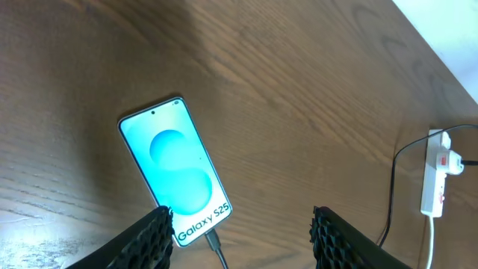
[INFO] left or right the phone near [158, 131]: left
[INFO] gripper advance to level with the phone near [158, 131] (millimeters): 145
